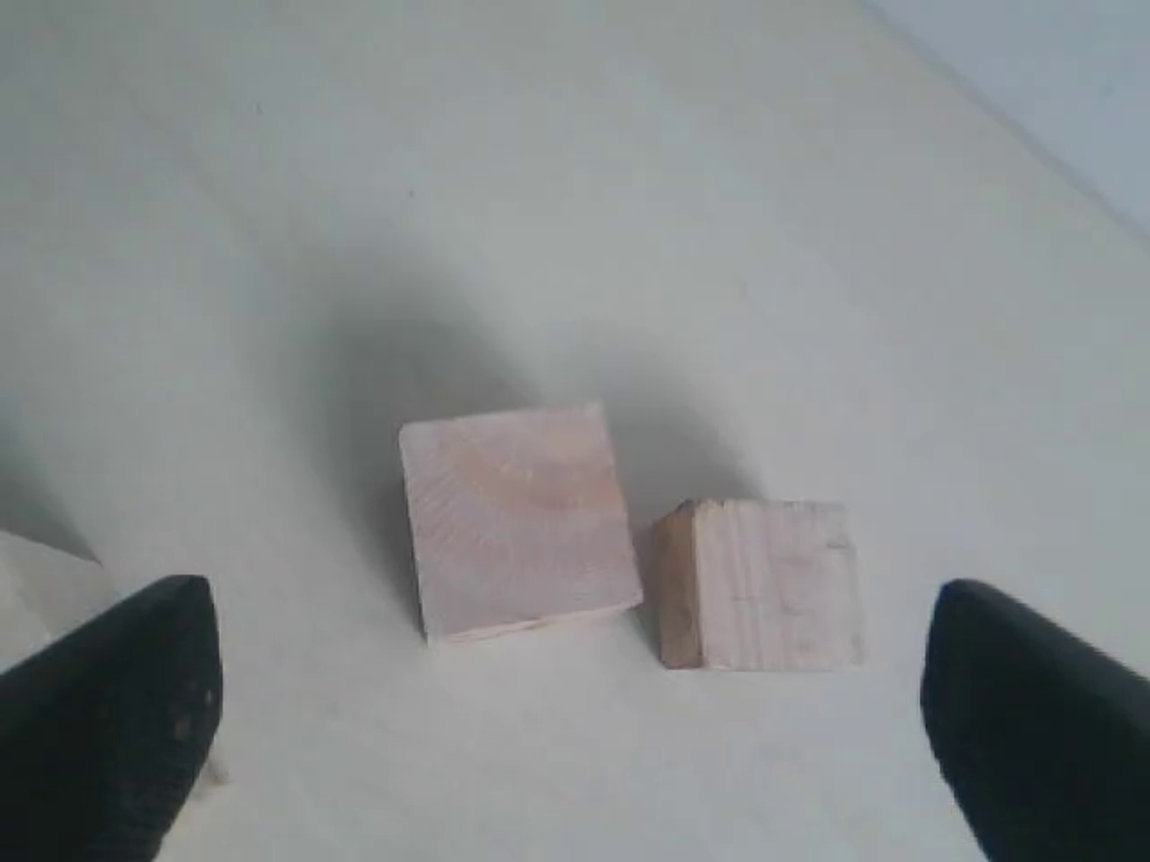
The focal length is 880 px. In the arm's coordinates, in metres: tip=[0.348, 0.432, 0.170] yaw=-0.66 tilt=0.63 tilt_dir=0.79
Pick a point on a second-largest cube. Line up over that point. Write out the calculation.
Second-largest cube: at (518, 518)
Spot straight below the gripper: (516, 634)
Error right in the picture ≈ 0.000 m
Error up in the picture ≈ 0.031 m
Picture right, in the arm's axes = (cos(yaw), sin(yaw)) = (cos(-0.66), sin(-0.66)) = (0.790, -0.613)
Picture up, in the arm's axes = (-sin(yaw), cos(yaw)) = (0.613, 0.790)
Move = error right × picture right + error up × picture up = 0.000 × (0.790, -0.613) + 0.031 × (0.613, 0.790) = (0.019, 0.024) m
Target = tip + move = (0.348, 0.432) + (0.019, 0.024) = (0.367, 0.456) m
Distance to move = √(0.019² + 0.024²) = 0.031 m
Lined up to begin with (within 0.02 m)? 0.031 ≥ 0.02, so no
